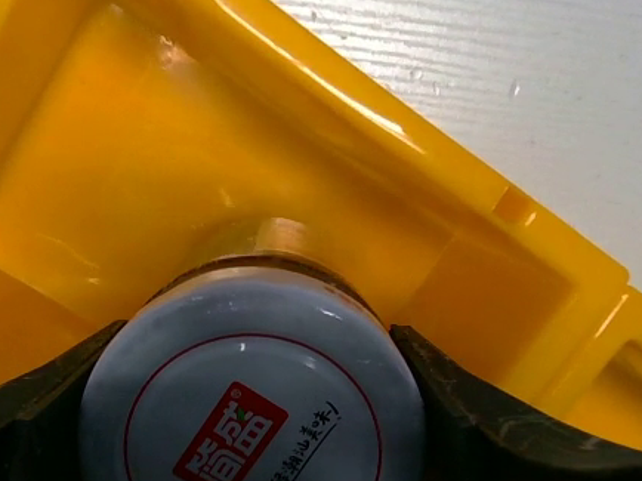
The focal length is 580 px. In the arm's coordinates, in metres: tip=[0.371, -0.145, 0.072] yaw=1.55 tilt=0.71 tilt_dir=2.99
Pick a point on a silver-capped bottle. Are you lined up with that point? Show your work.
Silver-capped bottle: at (253, 452)
Where the gripper would land if lowered vertically: (262, 337)
Gap right in the image ≈ -0.005 m
Gap up in the image ≈ -0.004 m
Image right, in the arm's axes = (cos(yaw), sin(yaw)) = (cos(1.55), sin(1.55)) = (0.021, 1.000)
Image up, in the arm's axes = (-sin(yaw), cos(yaw)) = (-1.000, 0.021)
Move = gap right * image right + gap up * image up = -0.005 * (0.021, 1.000) + (-0.004) * (-1.000, 0.021) = (0.004, -0.005) m
New position = tip + move = (0.371, -0.145) + (0.004, -0.005) = (0.375, -0.150) m
Length of the move = sqrt(0.004^2 + (-0.005)^2) = 0.006 m
Lined up (within 0.02 m)? 0.006 < 0.02, so yes
